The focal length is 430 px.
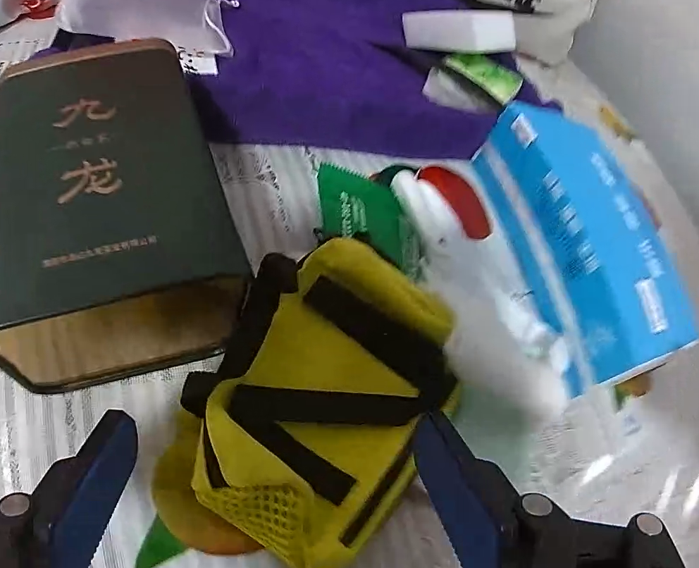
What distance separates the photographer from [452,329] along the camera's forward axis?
145mm

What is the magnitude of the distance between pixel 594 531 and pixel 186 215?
124 mm

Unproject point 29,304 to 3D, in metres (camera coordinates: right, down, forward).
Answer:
(-0.075, 0.004, 0.083)

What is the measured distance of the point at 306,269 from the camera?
5.69 inches

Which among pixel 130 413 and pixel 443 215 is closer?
pixel 130 413

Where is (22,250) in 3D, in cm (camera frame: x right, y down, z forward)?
(-8.3, -1.0, 8.7)

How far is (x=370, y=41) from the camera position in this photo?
30.3 centimetres

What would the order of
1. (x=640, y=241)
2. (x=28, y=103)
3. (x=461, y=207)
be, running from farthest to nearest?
(x=461, y=207) > (x=640, y=241) > (x=28, y=103)

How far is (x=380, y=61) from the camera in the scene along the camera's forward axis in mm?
289

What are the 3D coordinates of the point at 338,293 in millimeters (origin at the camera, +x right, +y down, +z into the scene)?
(-4, 3, 144)

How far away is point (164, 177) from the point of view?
0.11m

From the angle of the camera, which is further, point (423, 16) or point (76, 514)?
point (423, 16)

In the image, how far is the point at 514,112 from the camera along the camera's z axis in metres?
0.22

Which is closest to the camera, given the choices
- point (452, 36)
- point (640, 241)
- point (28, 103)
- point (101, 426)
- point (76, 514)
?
point (76, 514)

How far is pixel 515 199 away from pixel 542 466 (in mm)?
141

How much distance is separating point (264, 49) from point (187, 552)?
27.7cm

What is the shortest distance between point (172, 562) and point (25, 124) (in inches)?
6.10

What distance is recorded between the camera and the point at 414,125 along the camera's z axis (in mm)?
226

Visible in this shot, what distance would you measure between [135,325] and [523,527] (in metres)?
0.11

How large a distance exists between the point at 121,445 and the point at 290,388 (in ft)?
0.18

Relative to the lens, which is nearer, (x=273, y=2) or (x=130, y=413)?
(x=130, y=413)

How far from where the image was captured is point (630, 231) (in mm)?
191

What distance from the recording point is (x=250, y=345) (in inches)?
5.21
